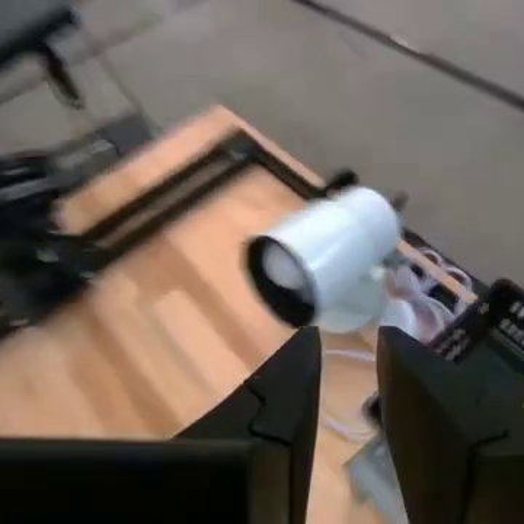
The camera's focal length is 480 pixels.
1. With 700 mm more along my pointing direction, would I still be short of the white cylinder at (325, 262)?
No
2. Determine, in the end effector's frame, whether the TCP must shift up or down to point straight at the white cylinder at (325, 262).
Down
